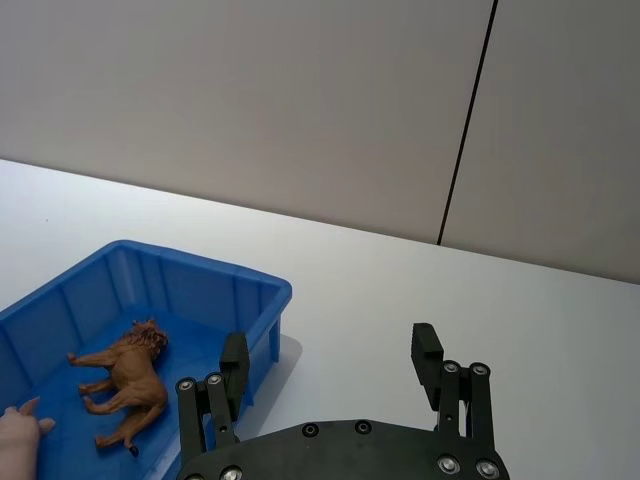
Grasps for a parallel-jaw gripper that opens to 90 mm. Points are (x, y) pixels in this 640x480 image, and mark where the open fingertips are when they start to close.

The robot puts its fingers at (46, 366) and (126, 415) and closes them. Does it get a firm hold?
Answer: No

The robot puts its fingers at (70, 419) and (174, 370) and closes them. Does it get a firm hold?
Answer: Yes

